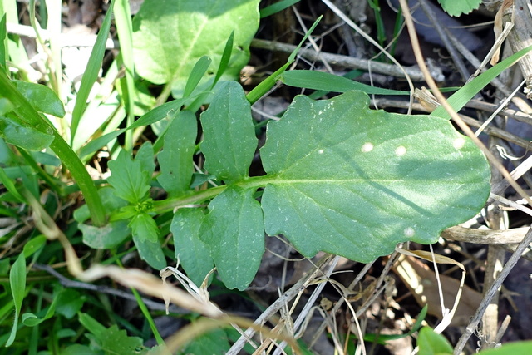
Work out how far the plant stem seen at column 207, row 194 is from the camera's viewpoint. Tell me briefly.
It's about 0.215 m away.

Tell me how wide the thin blade of grass seen at column 330, row 83 is. Tell me briefly.
About 0.004 m.

Could you tell me how long the plant stem seen at column 207, row 194 is in the real world? Tell me briefly.
It comes to about 0.035 m.

How far should the jaws open to grab the twig seen at column 346, row 60? Tell me briefly.
About 0.003 m across.

Any idea how far the large green leaf seen at column 366, row 178 is from the twig seen at column 346, row 60? Tell me briefly.
Around 0.068 m.

Checking: how far is the thin blade of grass seen at column 330, row 83 from my camera right now? Tell me briefly.
Looks like 0.215 m.

Does the large green leaf seen at column 366, row 178 measure less than 0.017 m from side to side? True or false?
False.

